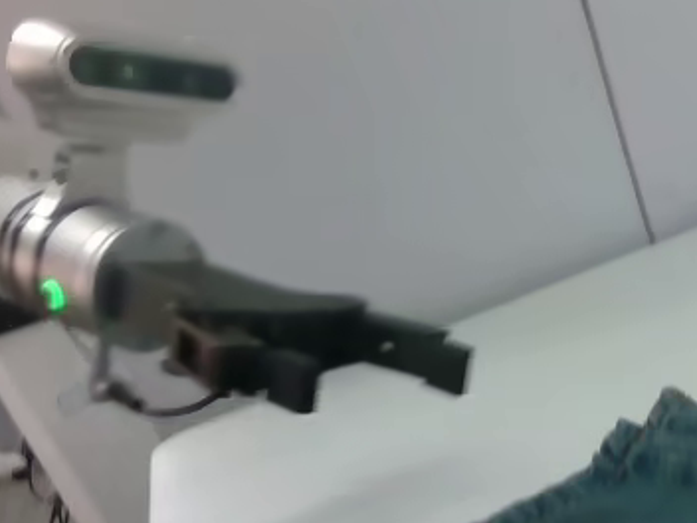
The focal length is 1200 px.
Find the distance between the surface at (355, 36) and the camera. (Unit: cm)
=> Approximately 83.7 cm
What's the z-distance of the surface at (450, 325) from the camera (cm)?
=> Approximately 90.2 cm
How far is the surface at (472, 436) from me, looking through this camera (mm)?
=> Approximately 673 mm
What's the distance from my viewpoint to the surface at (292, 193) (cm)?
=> Approximately 86.2 cm
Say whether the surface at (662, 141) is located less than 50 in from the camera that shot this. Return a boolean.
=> True
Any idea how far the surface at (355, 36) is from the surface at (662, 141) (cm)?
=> Approximately 24.3 cm
